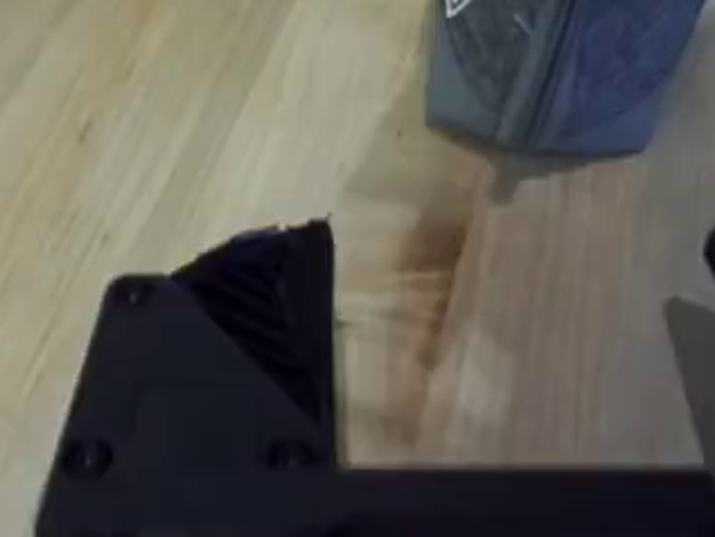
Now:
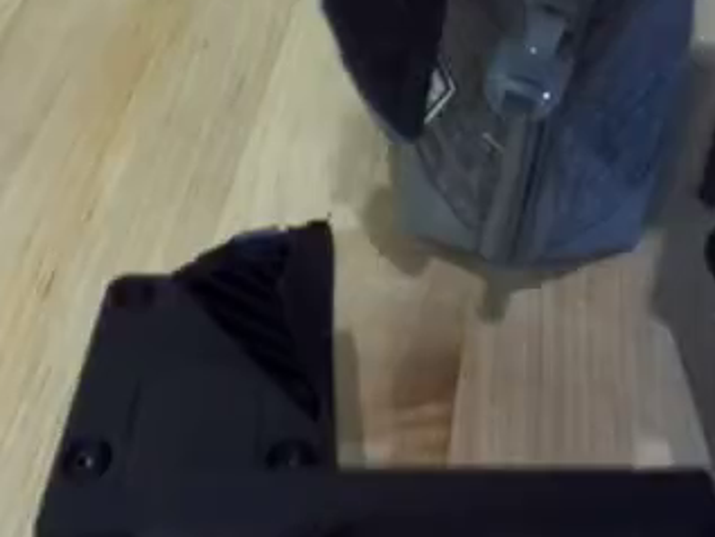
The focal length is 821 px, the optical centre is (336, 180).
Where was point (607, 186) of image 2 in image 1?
[625, 84]
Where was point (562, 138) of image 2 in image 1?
[587, 31]
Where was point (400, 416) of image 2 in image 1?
[403, 276]
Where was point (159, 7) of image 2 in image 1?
out of view
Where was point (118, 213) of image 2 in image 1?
[154, 75]
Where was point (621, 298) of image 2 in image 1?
[625, 195]
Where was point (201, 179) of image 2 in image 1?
[237, 52]
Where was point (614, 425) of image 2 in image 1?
[602, 304]
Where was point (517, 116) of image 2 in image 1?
out of view
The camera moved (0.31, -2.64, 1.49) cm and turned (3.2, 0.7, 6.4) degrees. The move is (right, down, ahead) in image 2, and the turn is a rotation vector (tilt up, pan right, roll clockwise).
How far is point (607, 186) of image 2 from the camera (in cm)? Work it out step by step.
Same point in image 1: (625, 84)
Lens distortion: small
Without the rotation = (625, 84) rotated by (-3.2, -0.7, -6.4) degrees = (602, 100)
Parallax in y = 100 - 186 = -86 px
Pixels from centre = 100 - 180 = -80 px
Depth = (focal length * move down - pixels from centre * move ahead) / parallax = (821 * (-2.64) - (-80) * 1.49) / (-86) = (-2167.44 - (-119.2)) / (-86) = -2048.24 / (-86) = 23.8 cm
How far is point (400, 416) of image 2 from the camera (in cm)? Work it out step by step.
Same point in image 1: (403, 276)
Lens distortion: small
Without the rotation = (403, 276) rotated by (-3.2, -0.7, -6.4) degrees = (406, 315)
Parallax in y = 315 - 416 = -101 px
Pixels from centre = 315 - 180 = 135 px
Depth = (focal length * move down - pixels from centre * move ahead) / parallax = (821 * (-2.64) - 135 * 1.49) / (-101) = (-2167.44 - 201.15) / (-101) = -2368.59 / (-101) = 23.5 cm
